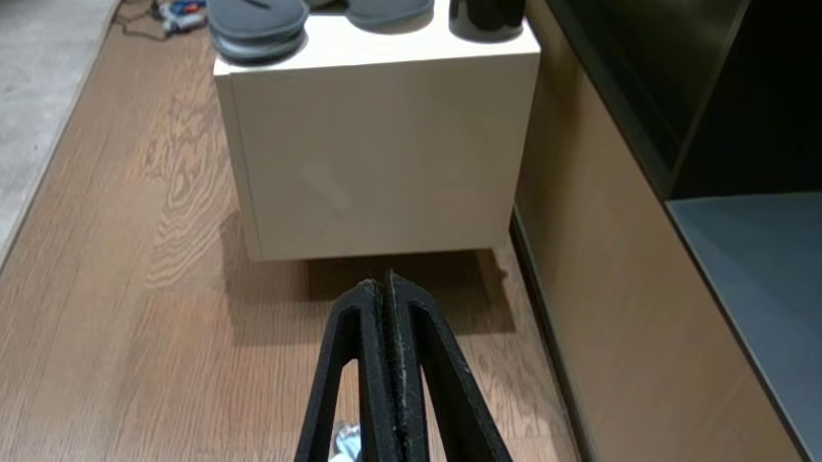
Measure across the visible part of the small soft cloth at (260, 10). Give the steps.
Actual size ≈ 12.4 cm
Opposite edges: (207, 12), (307, 9)
Size in pixels = √((307 − 207)² + (12 − 9)²) = 100 px
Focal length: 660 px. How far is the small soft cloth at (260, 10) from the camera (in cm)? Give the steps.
Depth = focal length × actual size ÷ size in pixels = 660 × 12.4 ÷ 100 = 81.8 cm
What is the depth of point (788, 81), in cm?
52.8
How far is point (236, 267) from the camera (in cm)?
113.9
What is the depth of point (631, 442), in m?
0.699
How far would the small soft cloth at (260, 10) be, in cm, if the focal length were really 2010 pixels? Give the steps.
Depth = focal length × actual size ÷ size in pixels = 2010 × 12.4 ÷ 100 = 249.2 cm
